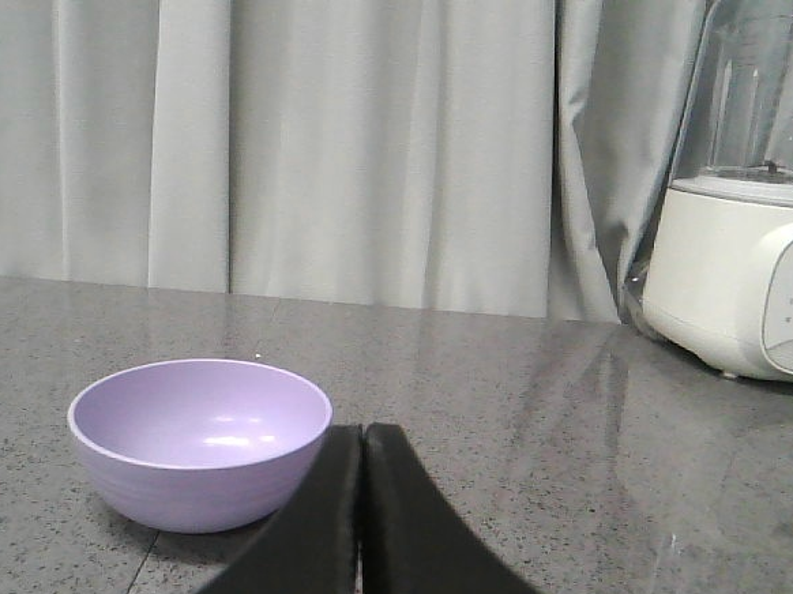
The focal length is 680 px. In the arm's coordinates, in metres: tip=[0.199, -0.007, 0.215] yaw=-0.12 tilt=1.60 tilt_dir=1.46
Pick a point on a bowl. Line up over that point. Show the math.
Bowl: at (199, 436)
Where the gripper would land: below the image
Offset right in the image: about -0.076 m
Offset up in the image: about 0.258 m
Image right, in the arm's axes = (cos(yaw), sin(yaw)) = (cos(-0.12), sin(-0.12)) = (0.993, -0.120)
Image up, in the arm's axes = (-sin(yaw), cos(yaw)) = (0.120, 0.993)
Move = offset right * image right + offset up * image up = -0.076 * (0.993, -0.120) + 0.258 * (0.120, 0.993) = (-0.045, 0.265) m
New position = tip + move = (0.199, -0.007) + (-0.045, 0.265) = (0.154, 0.258) m
Length of the move = sqrt((-0.045)^2 + 0.265^2) = 0.269 m
Lined up to begin with (within 0.02 m)? 0.269 >= 0.02, so no
